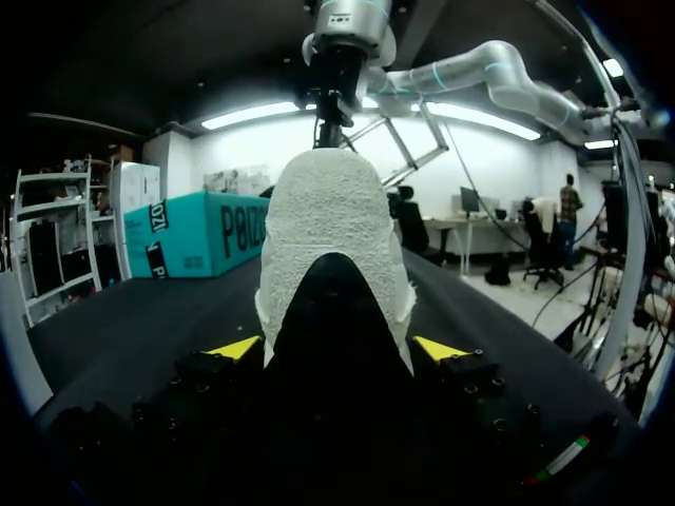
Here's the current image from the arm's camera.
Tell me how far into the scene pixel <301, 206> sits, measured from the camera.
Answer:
~0.09 m
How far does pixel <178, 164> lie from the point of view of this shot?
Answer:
~2.74 m
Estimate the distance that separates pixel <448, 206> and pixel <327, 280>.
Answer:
~3.62 m
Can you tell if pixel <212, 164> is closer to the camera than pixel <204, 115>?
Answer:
no
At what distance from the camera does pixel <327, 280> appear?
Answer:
~0.08 m
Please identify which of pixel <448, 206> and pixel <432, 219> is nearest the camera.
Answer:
pixel <432, 219>
